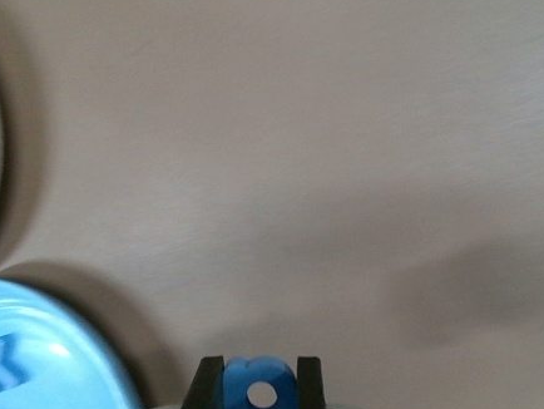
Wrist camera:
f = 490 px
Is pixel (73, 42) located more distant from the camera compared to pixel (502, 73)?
yep
